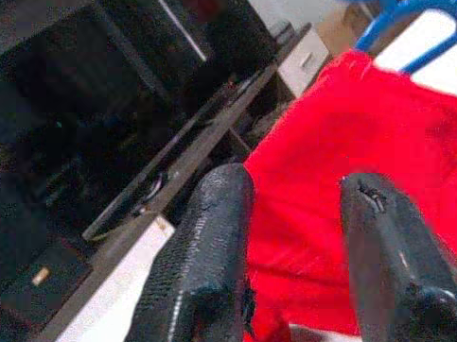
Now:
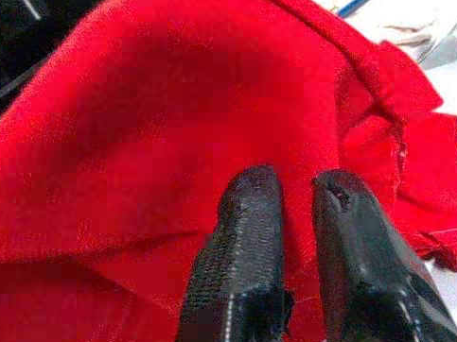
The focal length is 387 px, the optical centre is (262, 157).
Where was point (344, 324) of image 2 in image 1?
on the gripper
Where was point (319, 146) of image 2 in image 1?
moved
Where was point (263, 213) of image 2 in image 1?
on the gripper
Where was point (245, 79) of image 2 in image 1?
moved
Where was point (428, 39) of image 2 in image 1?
out of view
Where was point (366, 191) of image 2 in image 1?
on the gripper
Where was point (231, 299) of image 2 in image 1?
on the gripper
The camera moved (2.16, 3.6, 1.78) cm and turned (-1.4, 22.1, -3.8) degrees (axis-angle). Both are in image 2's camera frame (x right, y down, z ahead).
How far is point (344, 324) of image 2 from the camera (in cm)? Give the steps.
Same point in image 1: it moves with the camera, so can't triangulate
Estimated depth ≈ 6.2 cm
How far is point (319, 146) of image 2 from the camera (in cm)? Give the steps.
Same point in image 1: it moved, so can't triangulate
Estimated depth ≈ 10.4 cm
